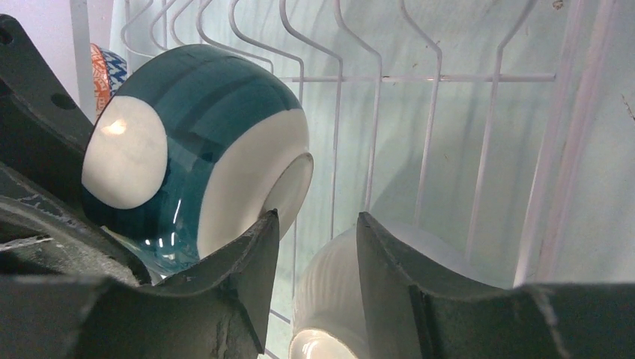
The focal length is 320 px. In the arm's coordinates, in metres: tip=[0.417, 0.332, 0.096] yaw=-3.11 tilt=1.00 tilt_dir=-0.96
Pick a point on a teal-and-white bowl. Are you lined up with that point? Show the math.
Teal-and-white bowl: at (203, 128)
Where the gripper would land, going straight down: (397, 195)
Gap right in the picture ≈ -0.016 m
Gap up in the picture ≈ 0.040 m
Picture right, in the arm's axes = (cos(yaw), sin(yaw)) = (cos(-3.11), sin(-3.11)) = (-1.000, -0.032)
Picture up, in the arm's axes = (-sin(yaw), cos(yaw)) = (0.032, -1.000)
Move = gap right × picture right + gap up × picture up = -0.016 × (-1.000, -0.032) + 0.040 × (0.032, -1.000) = (0.017, -0.039) m
Goal = tip + move = (0.417, 0.332) + (0.017, -0.039) = (0.434, 0.293) m
Distance to move = √(0.017² + (-0.039)²) = 0.043 m
Lined up (within 0.02 m)? 0.043 ≥ 0.02, so no
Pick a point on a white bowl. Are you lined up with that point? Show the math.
White bowl: at (329, 299)
Where the gripper would land, going straight down: (397, 195)
Gap right in the picture ≈ 0.009 m, ignoring height (the point only appears left of the landing spot because of the viewpoint)
Gap up in the picture ≈ -0.037 m
Picture right, in the arm's axes = (cos(yaw), sin(yaw)) = (cos(-3.11), sin(-3.11)) = (-1.000, -0.032)
Picture up, in the arm's axes = (-sin(yaw), cos(yaw)) = (0.032, -1.000)
Move = gap right × picture right + gap up × picture up = 0.009 × (-1.000, -0.032) + (-0.037) × (0.032, -1.000) = (-0.010, 0.037) m
Goal = tip + move = (0.417, 0.332) + (-0.010, 0.037) = (0.407, 0.369) m
Distance to move = √((-0.010)² + 0.037²) = 0.038 m
Lined up (within 0.02 m)? 0.038 ≥ 0.02, so no
